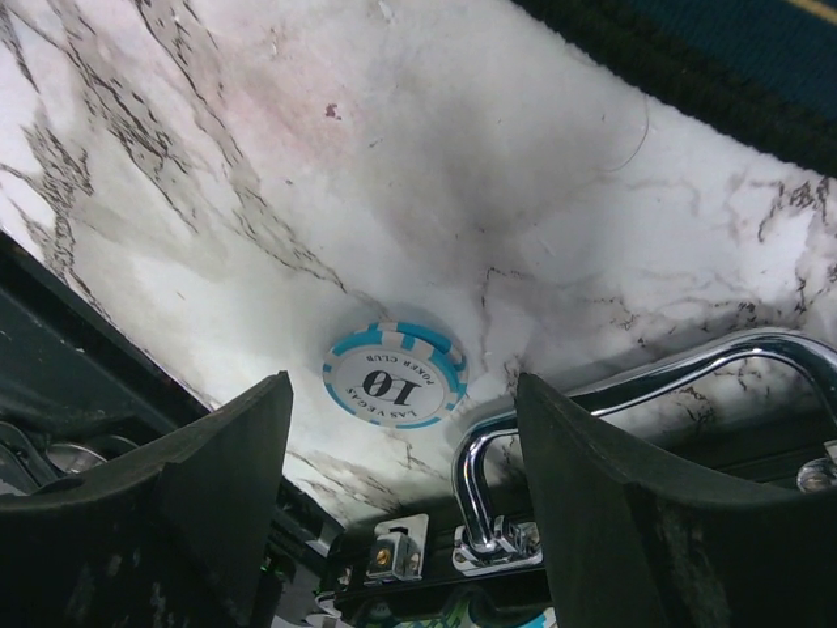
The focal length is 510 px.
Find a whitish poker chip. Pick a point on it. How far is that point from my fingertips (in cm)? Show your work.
Where the fingertips would meet: at (402, 385), depth ~ 14.9 cm
Whitish poker chip: at (387, 378), depth ~ 14.8 cm
Forward = object depth - fingertip depth = 14.8 - 14.9 = -0.1 cm
Right of the fingertips ~ -0.4 cm
Down from the fingertips ~ -0.2 cm
Straight-line distance = sqrt(forward**2 + right**2 + down**2) = sqrt((-0.1)**2 + (-0.4)**2 + (-0.2)**2) = 0.5 cm
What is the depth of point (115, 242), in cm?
14.0
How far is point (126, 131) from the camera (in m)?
0.116
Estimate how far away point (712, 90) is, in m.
0.089
